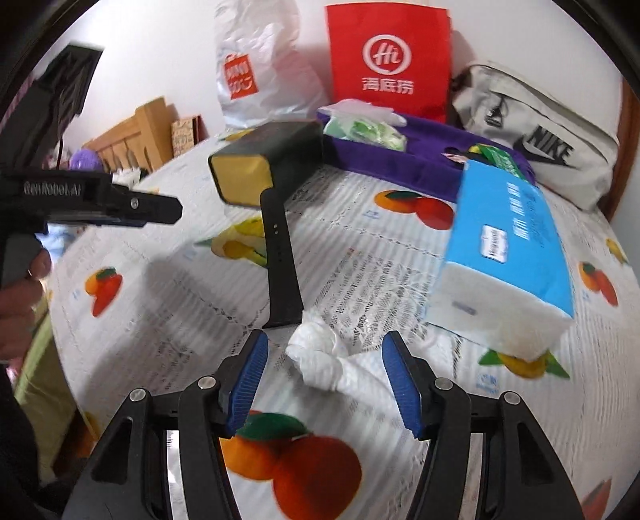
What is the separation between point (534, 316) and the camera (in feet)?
0.310

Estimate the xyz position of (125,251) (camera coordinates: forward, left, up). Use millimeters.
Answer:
(215, 232, 24)

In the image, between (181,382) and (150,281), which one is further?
(150,281)

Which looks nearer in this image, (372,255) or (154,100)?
(372,255)

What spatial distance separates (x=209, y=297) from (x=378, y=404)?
13.7cm

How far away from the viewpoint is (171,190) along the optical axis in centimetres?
30.1

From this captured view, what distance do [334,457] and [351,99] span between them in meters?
0.445

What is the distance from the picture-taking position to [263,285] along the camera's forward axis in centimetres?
17.4

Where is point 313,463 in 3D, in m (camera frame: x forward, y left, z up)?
(0.096, 0.006, -0.096)

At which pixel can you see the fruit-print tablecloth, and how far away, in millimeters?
[168, 320], 155 millimeters

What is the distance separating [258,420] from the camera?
11.2cm

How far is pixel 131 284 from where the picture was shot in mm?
182

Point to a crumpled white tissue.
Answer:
(324, 360)

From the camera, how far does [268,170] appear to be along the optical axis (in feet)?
0.662

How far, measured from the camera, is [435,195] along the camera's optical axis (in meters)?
0.242

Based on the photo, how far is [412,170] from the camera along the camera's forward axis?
9.48 inches

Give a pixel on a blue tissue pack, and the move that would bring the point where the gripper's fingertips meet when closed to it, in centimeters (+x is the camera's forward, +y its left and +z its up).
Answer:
(508, 248), offset (-2.2, -9.8, 4.9)

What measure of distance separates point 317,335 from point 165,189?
34.4 cm

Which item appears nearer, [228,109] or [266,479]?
[266,479]

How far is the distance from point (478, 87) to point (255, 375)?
50.3 cm
